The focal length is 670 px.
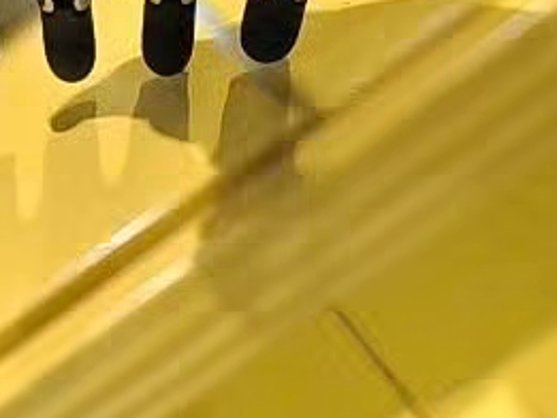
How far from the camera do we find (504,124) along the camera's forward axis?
0.526 feet

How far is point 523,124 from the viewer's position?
161 millimetres

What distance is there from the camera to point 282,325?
164 millimetres

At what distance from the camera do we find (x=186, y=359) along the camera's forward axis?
0.160 meters

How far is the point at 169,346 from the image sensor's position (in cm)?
15.8

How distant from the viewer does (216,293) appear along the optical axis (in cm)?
15.8
